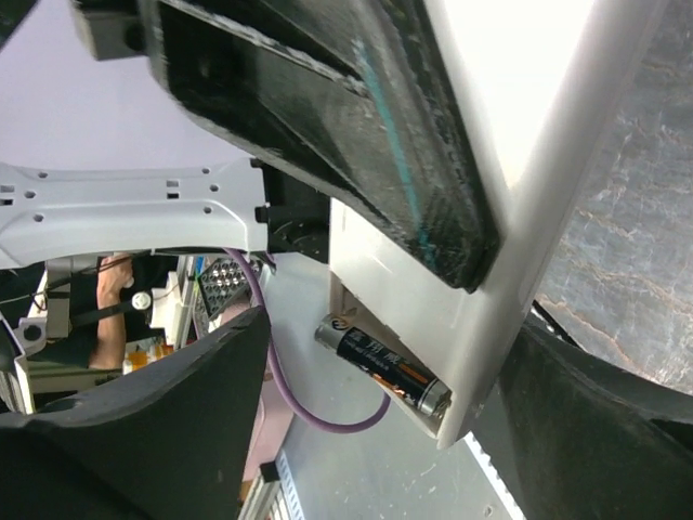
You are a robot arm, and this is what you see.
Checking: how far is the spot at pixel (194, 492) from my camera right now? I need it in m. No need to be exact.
0.09m
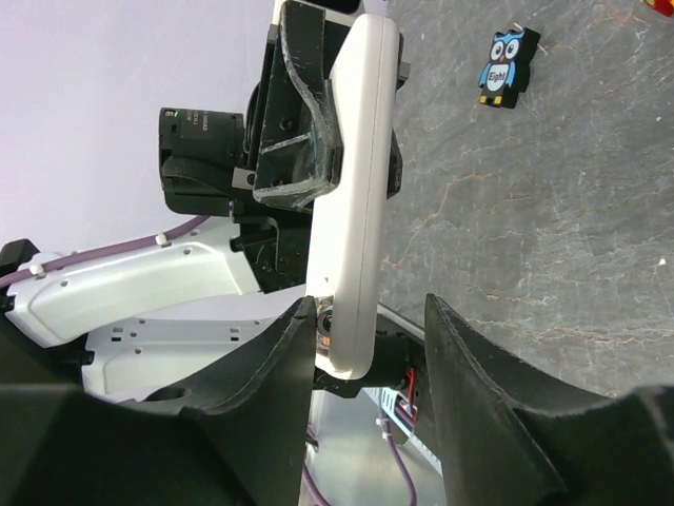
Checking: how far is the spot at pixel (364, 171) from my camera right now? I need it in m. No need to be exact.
0.16m
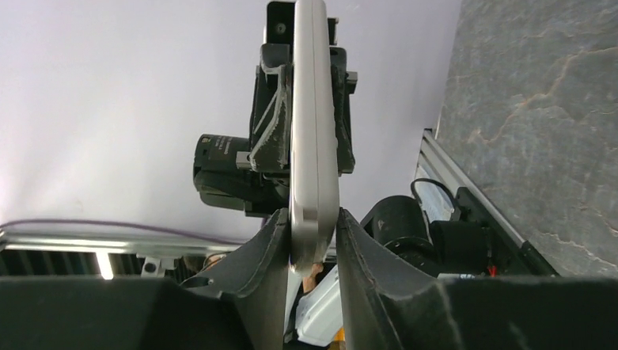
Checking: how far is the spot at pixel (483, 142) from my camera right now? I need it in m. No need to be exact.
0.43m
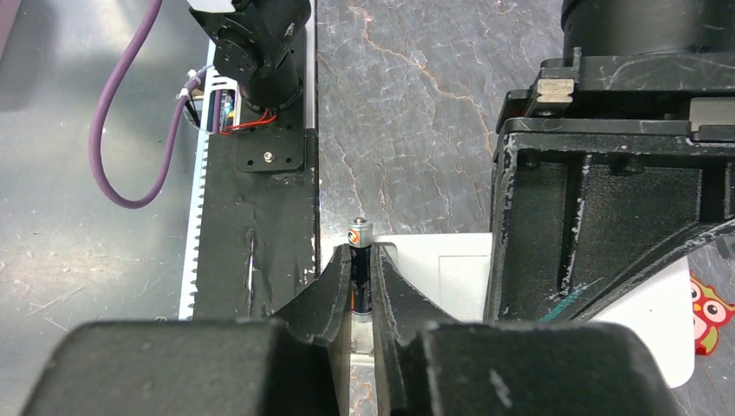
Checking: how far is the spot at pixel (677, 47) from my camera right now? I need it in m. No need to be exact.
0.11m
